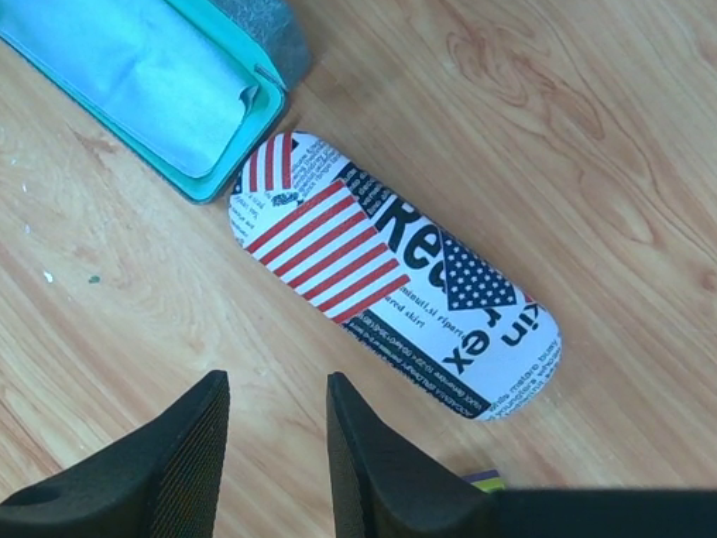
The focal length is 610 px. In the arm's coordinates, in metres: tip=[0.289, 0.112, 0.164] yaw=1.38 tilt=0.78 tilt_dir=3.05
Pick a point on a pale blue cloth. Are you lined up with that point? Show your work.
Pale blue cloth: pixel (86, 20)
Spot straight below the gripper: (318, 319)
Error right in the picture: about -0.110 m
Error up in the picture: about 0.143 m
Picture right, in the arm's axes = (cos(yaw), sin(yaw)) = (cos(1.38), sin(1.38)) = (0.190, 0.982)
Picture up, in the arm's axes = (-sin(yaw), cos(yaw)) = (-0.982, 0.190)
Move = error right * picture right + error up * picture up = -0.110 * (0.190, 0.982) + 0.143 * (-0.982, 0.190) = (-0.161, -0.081) m
Target = tip + move = (0.289, 0.112) + (-0.161, -0.081) = (0.128, 0.031) m
Length of the move = sqrt((-0.161)^2 + (-0.081)^2) = 0.180 m
Lined up (within 0.02 m)? 0.180 >= 0.02, so no
